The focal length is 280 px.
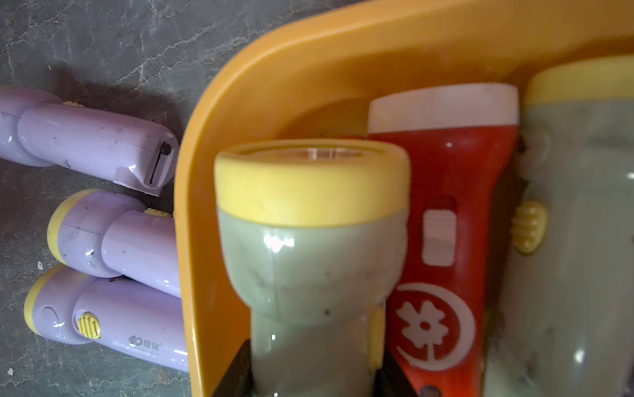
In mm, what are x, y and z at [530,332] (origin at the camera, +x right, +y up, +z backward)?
(68, -40, -91)

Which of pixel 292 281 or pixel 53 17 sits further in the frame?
pixel 53 17

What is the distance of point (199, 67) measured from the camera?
16.3cm

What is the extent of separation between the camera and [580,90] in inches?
2.96

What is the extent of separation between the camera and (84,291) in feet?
0.529

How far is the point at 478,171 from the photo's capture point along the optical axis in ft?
0.282

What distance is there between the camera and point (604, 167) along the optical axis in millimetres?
77

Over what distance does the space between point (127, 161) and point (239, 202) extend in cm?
11.3

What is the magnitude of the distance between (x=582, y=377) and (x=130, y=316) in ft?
0.620

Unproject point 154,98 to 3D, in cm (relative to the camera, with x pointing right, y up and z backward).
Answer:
(-10.3, 5.9, -17.4)

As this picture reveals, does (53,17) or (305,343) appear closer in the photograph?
(305,343)

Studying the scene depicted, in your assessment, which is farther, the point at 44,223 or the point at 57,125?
the point at 44,223

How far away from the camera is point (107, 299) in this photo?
154 millimetres

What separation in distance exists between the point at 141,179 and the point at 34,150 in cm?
7.8

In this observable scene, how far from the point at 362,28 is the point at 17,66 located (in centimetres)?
28.7

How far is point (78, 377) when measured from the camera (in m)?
0.222

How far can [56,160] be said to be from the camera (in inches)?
6.23

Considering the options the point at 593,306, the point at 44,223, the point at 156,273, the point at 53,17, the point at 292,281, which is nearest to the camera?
the point at 292,281

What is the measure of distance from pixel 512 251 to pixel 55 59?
29.7cm

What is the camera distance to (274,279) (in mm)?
63

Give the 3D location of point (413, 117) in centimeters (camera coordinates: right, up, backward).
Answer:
(3.0, 2.3, -8.8)

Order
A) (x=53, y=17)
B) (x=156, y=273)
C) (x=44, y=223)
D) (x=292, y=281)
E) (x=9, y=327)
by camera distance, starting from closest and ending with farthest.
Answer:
(x=292, y=281), (x=156, y=273), (x=53, y=17), (x=44, y=223), (x=9, y=327)

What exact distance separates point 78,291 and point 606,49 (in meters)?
0.251
